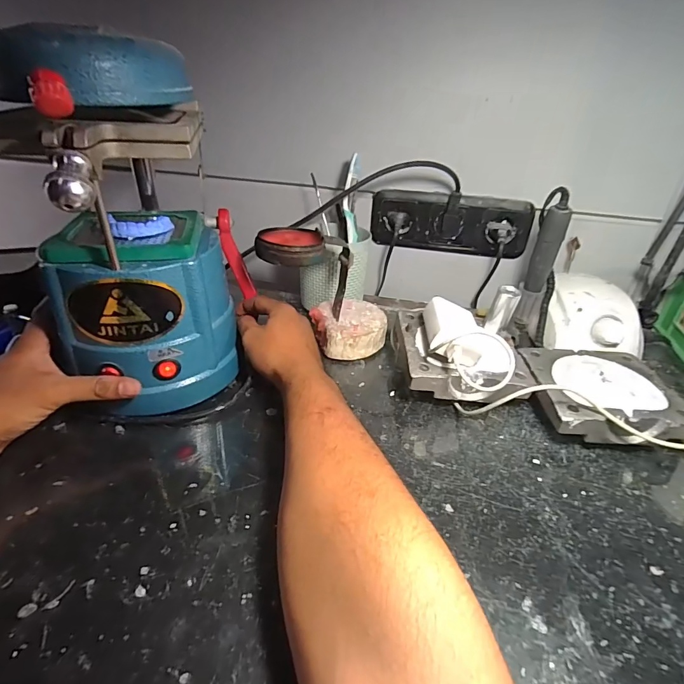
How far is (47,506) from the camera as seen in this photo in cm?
29.7

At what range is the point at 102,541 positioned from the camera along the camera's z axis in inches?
10.84

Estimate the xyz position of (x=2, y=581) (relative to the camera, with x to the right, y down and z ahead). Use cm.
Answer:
(-21.1, 14.9, 24.9)

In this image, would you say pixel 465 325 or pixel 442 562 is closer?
pixel 442 562

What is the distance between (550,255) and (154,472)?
1.567 feet

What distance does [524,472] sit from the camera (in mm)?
346

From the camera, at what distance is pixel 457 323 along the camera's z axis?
405mm

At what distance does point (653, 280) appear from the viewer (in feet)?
1.661

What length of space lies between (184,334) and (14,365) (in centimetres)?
13.1

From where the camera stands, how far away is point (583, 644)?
0.237 metres

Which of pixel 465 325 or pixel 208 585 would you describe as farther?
pixel 465 325

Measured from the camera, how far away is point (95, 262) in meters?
0.318

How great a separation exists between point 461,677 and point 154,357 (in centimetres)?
30.6

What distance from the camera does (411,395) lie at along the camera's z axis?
424 mm

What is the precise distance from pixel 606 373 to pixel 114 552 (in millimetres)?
451

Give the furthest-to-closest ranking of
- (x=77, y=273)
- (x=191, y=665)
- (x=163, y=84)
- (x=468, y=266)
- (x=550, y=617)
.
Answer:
(x=468, y=266) > (x=77, y=273) > (x=163, y=84) > (x=550, y=617) > (x=191, y=665)

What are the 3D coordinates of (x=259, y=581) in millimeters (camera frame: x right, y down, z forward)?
(-53, 155, 258)

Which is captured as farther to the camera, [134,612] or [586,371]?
[586,371]

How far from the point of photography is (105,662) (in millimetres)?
218

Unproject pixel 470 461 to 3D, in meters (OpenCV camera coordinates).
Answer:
(0.113, 0.105, 0.352)

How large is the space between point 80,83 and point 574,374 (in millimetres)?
460

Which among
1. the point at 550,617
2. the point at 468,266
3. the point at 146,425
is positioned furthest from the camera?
the point at 468,266

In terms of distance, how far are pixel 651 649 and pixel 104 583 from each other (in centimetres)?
33.4
